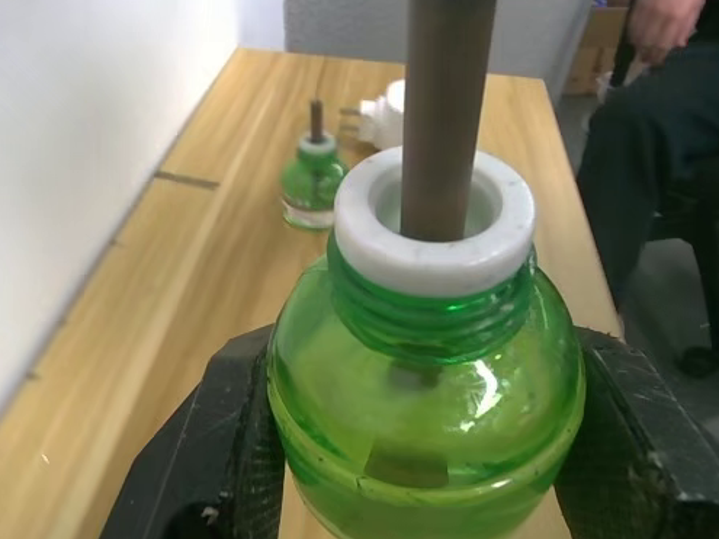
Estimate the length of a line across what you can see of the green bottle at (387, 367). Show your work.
Physical size ≈ 3.9 cm
Edge pixels: (270, 403), (566, 313)
Size in pixels = √((566 - 270)² + (403 - 313)²) = 309 px
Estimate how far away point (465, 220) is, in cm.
6.6
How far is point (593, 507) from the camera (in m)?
0.073
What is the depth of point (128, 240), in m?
0.331
